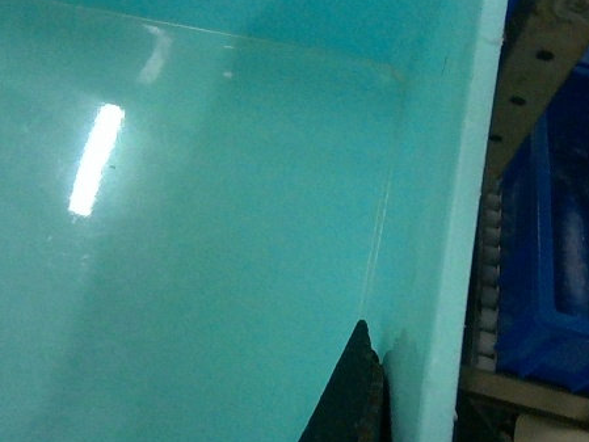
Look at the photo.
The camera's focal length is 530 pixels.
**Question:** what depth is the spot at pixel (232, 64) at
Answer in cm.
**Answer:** I'd say 19.4 centimeters.

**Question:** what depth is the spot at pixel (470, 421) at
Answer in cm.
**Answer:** I'd say 7.1 centimeters.

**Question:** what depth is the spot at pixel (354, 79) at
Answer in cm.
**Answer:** I'd say 19.0 centimeters.

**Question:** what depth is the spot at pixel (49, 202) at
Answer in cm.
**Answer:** I'd say 18.6 centimeters.

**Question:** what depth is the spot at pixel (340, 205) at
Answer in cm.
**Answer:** I'd say 17.8 centimeters.

